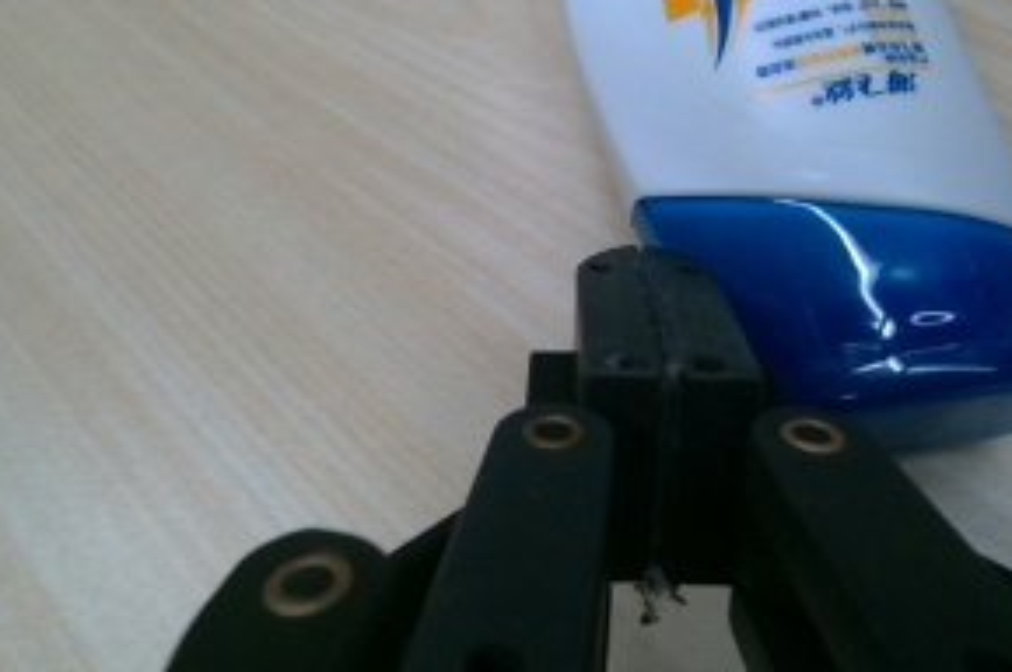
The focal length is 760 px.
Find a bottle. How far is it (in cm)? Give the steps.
Location: (817, 173)
Edges: (630, 205), (965, 55)
Size in pixels = sqrt((965 - 630)^2 + (205 - 55)^2) = 367 px
Physical size ≈ 5.6 cm
Distance = focal length * physical size / size in pixels = 760 * 5.6 / 367 = 11.6 cm
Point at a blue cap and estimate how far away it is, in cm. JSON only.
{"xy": [901, 309], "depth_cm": 9.8}
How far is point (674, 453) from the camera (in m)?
0.075
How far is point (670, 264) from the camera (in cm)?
9.5
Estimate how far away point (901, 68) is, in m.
0.110
